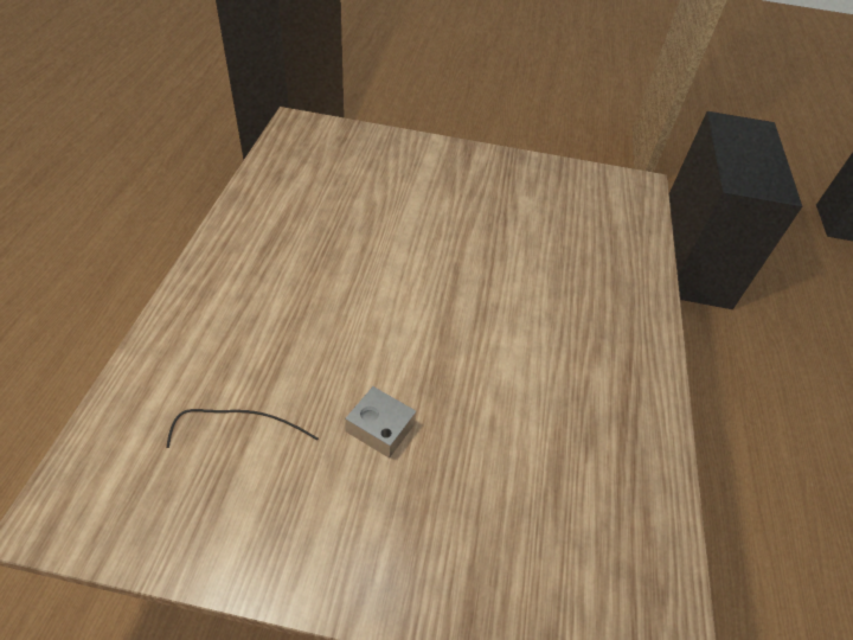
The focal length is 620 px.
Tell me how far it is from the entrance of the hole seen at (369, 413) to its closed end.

Around 1.4 cm.

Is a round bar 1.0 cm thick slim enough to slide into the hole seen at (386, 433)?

Yes.

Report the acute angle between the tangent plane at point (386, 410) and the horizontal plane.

Around 0°.

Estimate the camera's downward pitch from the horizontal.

Around 49°.

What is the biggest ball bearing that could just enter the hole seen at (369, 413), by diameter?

Around 3.4 cm.

